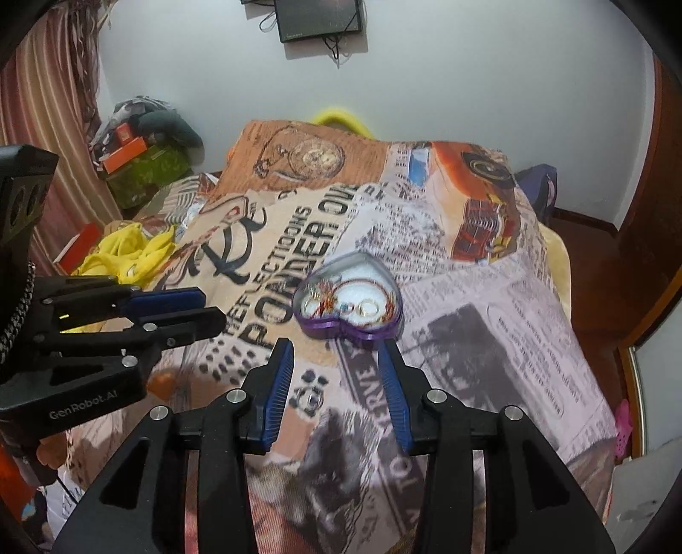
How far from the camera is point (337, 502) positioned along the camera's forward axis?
5.21 inches

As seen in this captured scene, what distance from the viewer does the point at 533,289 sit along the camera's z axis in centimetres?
25.2

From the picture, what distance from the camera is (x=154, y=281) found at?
0.361 metres

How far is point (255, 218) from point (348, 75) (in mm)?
1159

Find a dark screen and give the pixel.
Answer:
[320, 18]

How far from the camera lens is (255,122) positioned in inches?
24.31

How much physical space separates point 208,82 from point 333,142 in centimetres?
121.3

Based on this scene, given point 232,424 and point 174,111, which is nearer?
point 232,424

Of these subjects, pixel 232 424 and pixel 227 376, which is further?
pixel 227 376

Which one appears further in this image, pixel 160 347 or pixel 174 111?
pixel 174 111

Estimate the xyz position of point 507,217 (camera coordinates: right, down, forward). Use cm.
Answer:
(30.3, -11.2, 37.2)

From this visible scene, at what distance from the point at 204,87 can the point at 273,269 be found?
157.8cm

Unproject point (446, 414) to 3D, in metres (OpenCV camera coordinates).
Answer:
(0.034, 0.040, 0.066)

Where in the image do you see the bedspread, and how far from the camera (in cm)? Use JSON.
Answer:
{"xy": [489, 333], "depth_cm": 21.1}

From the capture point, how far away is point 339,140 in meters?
0.631

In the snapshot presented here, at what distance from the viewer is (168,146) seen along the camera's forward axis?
1.271 metres

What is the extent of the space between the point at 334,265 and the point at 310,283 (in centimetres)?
3.3

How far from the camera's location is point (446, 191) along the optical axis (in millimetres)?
491

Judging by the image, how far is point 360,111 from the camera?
45.50 inches
